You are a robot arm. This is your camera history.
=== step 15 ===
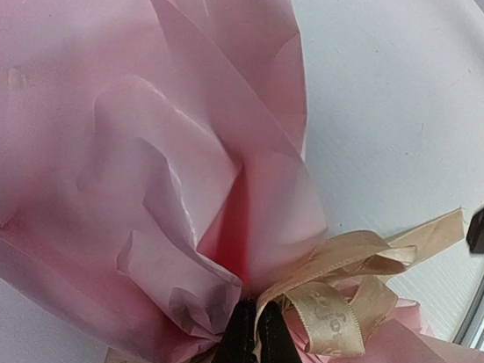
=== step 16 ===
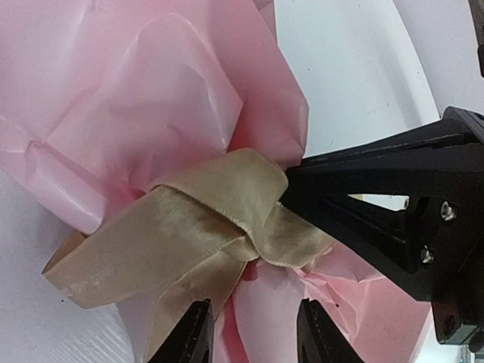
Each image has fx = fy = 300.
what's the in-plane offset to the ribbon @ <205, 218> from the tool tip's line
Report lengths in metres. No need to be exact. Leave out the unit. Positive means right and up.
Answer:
-0.02, +0.03
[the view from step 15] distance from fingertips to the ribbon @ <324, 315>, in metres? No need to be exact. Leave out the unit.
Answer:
0.02
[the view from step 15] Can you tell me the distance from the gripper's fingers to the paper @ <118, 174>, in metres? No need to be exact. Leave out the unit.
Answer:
0.06
